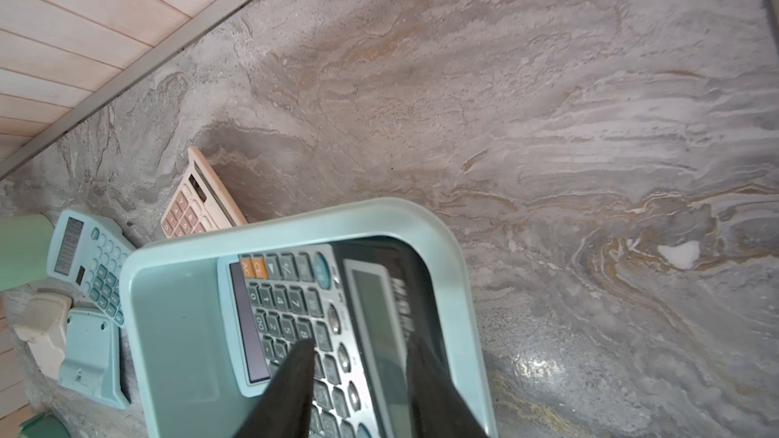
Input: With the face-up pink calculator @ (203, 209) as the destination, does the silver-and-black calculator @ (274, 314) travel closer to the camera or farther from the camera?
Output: farther
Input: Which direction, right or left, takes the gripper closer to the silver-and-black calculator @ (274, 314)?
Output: left
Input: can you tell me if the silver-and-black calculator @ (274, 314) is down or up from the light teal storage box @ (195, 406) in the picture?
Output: up
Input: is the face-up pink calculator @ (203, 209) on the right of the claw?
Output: no
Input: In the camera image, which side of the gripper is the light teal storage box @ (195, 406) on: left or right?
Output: left
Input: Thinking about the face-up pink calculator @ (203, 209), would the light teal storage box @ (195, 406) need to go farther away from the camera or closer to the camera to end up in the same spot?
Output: farther
